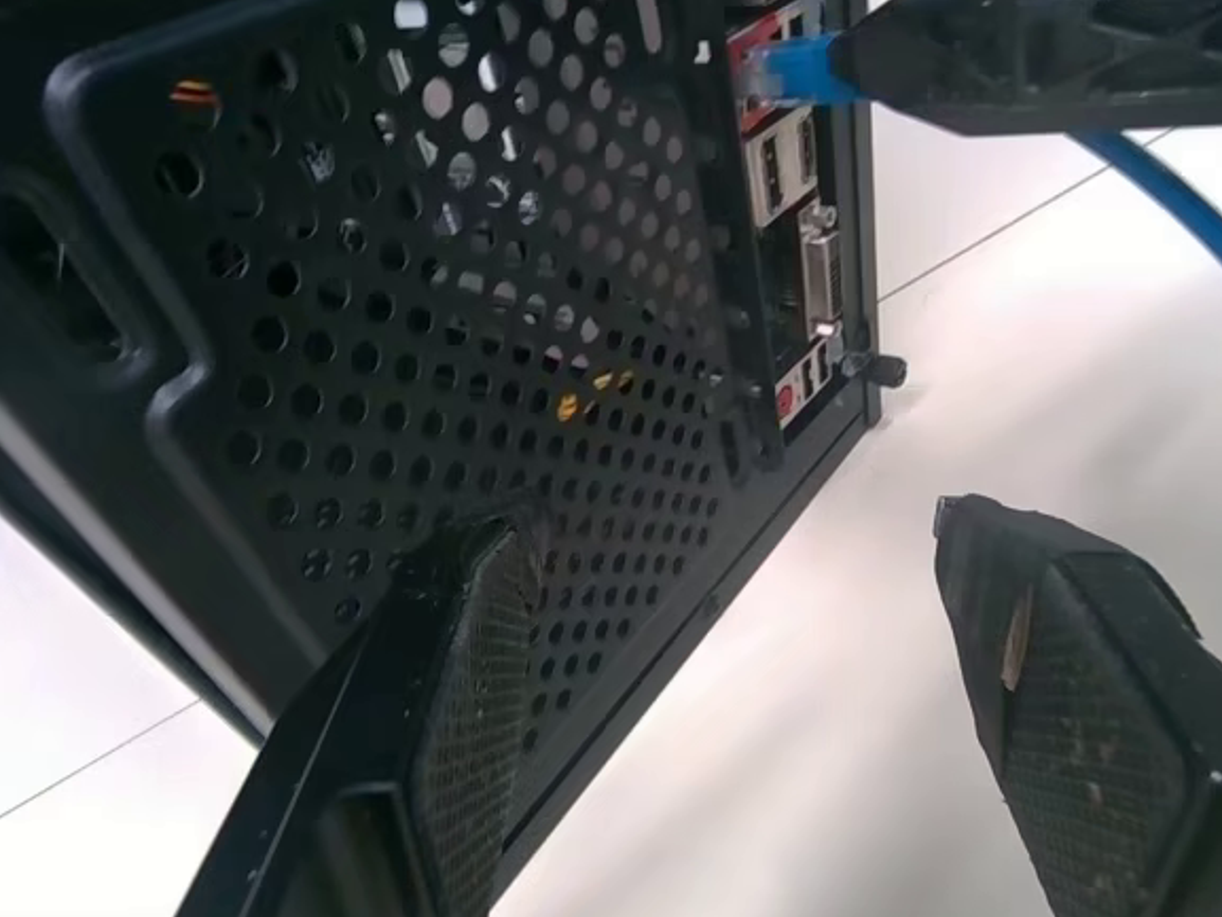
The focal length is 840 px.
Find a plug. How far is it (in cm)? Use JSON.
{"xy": [814, 73], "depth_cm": 15.6}
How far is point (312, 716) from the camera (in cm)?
6.4
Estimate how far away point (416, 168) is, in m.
0.115
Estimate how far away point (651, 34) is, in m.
0.144
